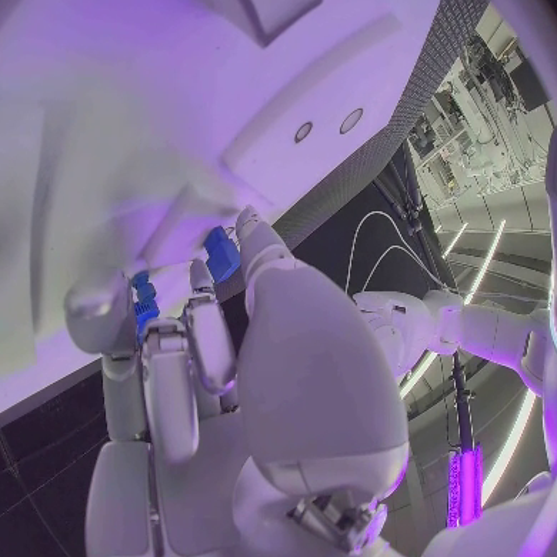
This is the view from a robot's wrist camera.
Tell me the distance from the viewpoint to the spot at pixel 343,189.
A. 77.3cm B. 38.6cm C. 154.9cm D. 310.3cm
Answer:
B
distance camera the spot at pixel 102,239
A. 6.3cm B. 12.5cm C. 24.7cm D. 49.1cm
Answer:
A
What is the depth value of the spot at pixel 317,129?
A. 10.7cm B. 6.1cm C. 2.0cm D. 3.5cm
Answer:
A
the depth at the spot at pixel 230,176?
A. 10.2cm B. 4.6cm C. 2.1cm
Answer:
A
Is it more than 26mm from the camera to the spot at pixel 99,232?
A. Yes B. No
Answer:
A
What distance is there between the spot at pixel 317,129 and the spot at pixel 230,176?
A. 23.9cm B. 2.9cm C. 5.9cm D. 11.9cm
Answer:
C
